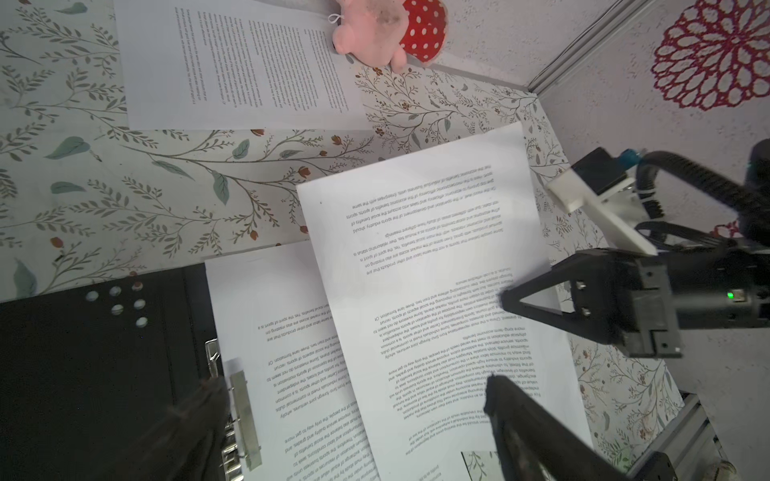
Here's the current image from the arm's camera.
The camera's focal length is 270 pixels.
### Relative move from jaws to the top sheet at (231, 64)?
Left by 16.6cm, up by 12.1cm, forward by 35.3cm

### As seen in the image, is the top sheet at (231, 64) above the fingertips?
Yes

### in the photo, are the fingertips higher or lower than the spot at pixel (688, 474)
Higher

